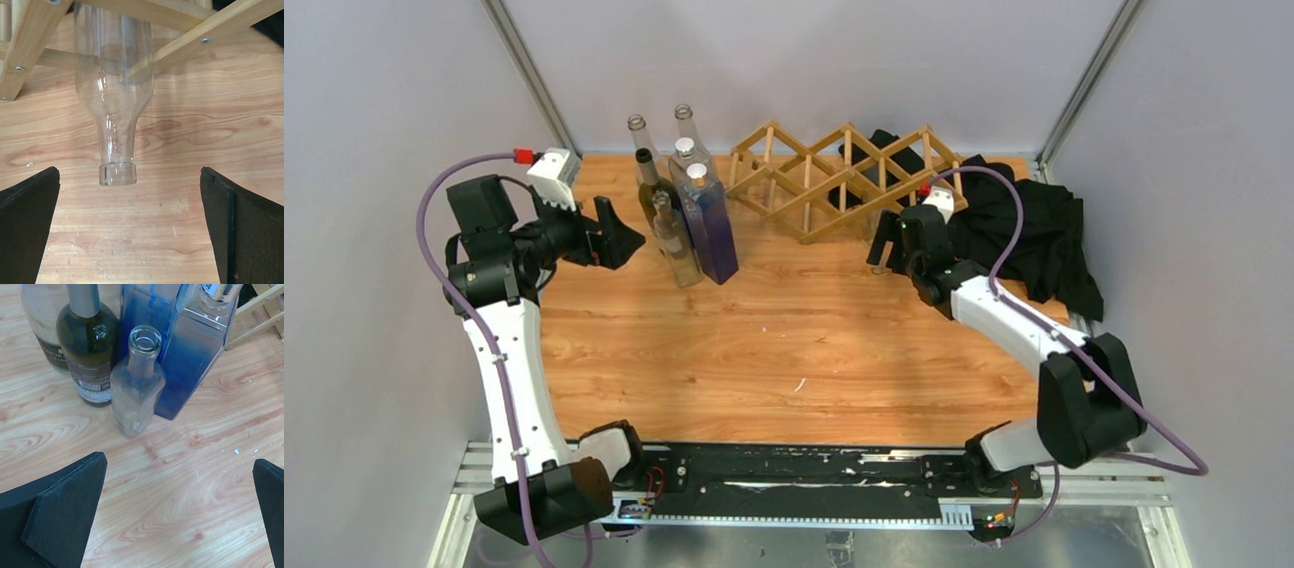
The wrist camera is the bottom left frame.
- sideways move to the standing bottles near 137,378 (cm; use signs: + is right): -4.7
- forward fingertip travel left to the standing bottles near 137,378 (cm): 13.3
